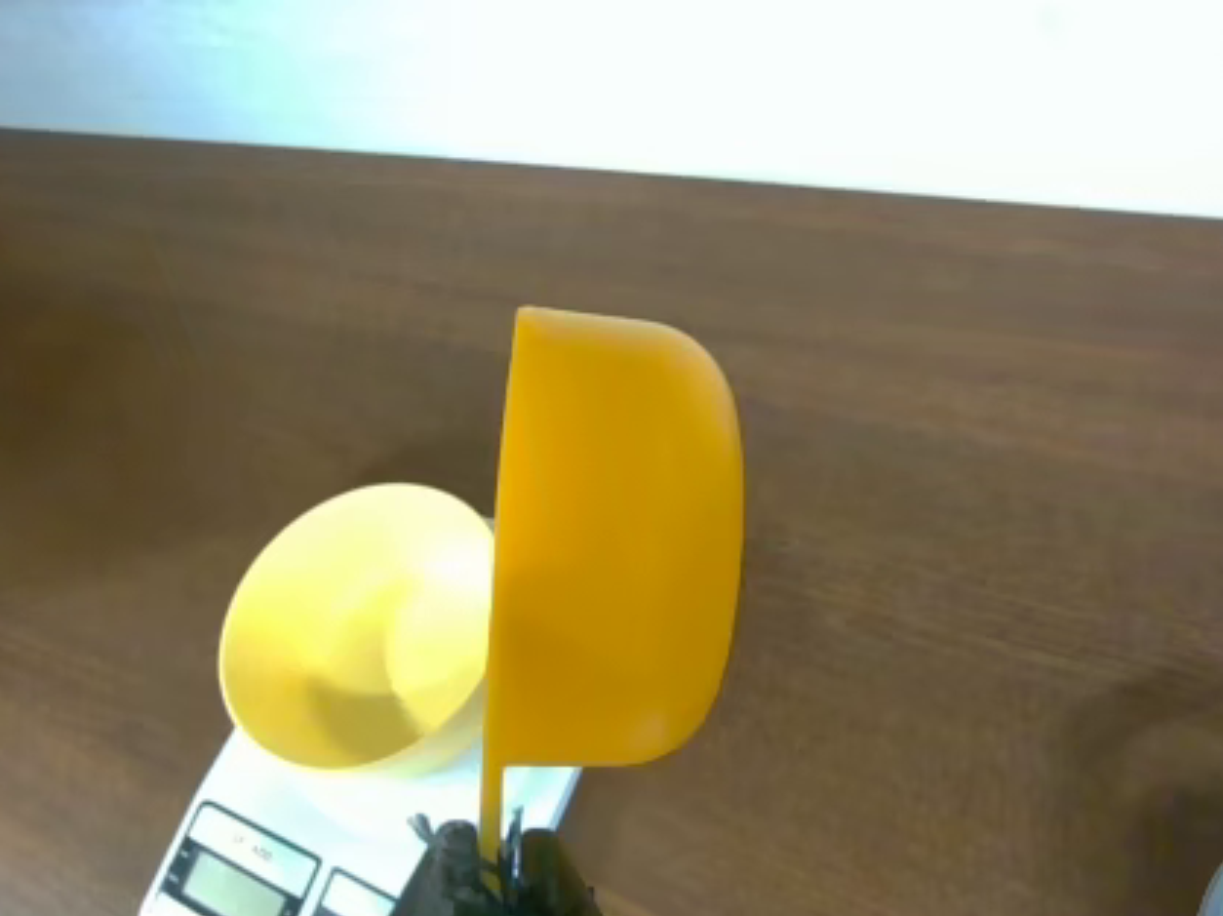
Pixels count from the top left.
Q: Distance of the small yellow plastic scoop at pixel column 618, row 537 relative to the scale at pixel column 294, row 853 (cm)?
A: Approximately 33.0 cm.
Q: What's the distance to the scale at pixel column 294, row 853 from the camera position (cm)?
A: It's about 38.7 cm away.
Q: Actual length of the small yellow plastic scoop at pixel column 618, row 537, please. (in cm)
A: 4.9 cm, roughly.
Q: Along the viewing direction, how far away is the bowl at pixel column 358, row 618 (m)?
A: I'd say 0.412 m.
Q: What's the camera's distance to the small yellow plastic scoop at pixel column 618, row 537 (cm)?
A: That's 10.1 cm.
